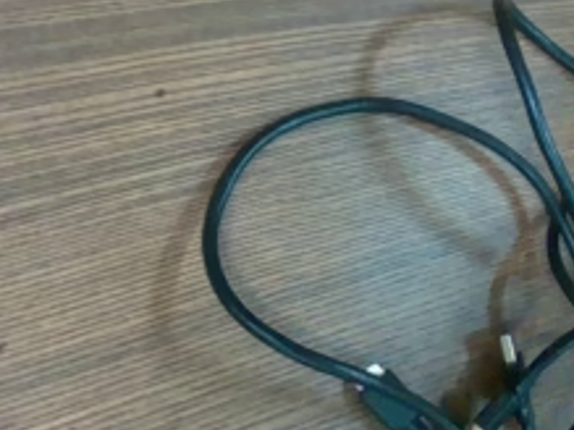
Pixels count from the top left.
Q1. Need depth of pixel column 512, row 64 from the camera.
A1. Around 367 millimetres.

Q2. closest to cam between pixel column 72, row 308 and pixel column 504, row 410?
A2. Should be pixel column 72, row 308.

Q3. What depth would a depth sensor at the camera report for pixel column 195, row 116?
A3. 311 millimetres, roughly.

Q4. What's the distance from my viewpoint to pixel column 279, row 195?
A4. About 320 millimetres.

Q5. i need the depth for pixel column 260, row 381
A5. Depth: 309 millimetres.

Q6. Pixel column 512, row 64 to pixel column 195, row 116, how far?
A6. About 147 millimetres.

